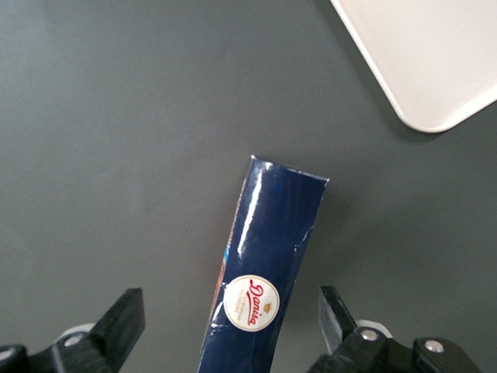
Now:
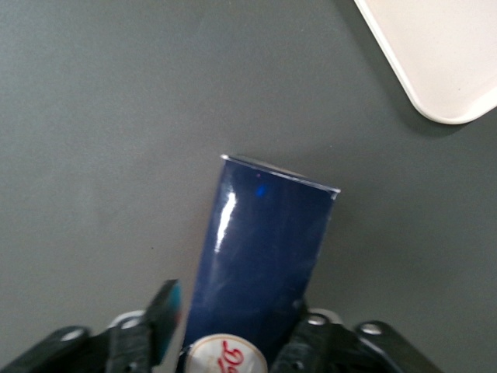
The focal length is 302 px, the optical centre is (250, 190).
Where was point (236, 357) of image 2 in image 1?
[259, 291]
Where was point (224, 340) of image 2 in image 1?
[250, 279]
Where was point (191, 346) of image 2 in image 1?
[228, 284]
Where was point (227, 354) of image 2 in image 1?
[253, 289]
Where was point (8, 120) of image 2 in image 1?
[77, 128]
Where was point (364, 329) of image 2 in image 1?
on the gripper
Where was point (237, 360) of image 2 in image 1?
[259, 292]
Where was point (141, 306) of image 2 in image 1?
[176, 279]
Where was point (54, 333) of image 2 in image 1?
on the gripper
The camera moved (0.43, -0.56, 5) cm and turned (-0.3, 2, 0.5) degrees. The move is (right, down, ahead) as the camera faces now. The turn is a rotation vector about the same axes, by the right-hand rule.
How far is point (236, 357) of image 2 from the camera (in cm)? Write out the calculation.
Match in image 1: (259, 291)
Lens distortion: small
Without the rotation = (259, 291) rotated by (0.3, -2, -0.5) degrees = (249, 289)
Shift in y = 289 - 357 = -68 px
Pixels from centre = 289 - 190 = 99 px
Depth = (focal length * move down - pixels from centre * move ahead) / shift = (302 * (-0.56) - 99 * 5) / (-68) = (-169.12 - 495) / (-68) = -664.12 / (-68) = 9.8 cm
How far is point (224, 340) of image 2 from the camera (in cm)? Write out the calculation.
Match in image 1: (250, 279)
Lens distortion: small
Without the rotation = (250, 279) rotated by (0.3, -2, -0.5) degrees = (240, 277)
Shift in y = 277 - 340 = -63 px
Pixels from centre = 277 - 190 = 87 px
Depth = (focal length * move down - pixels from centre * move ahead) / shift = (302 * (-0.56) - 87 * 5) / (-63) = (-169.12 - 435) / (-63) = -604.12 / (-63) = 9.6 cm
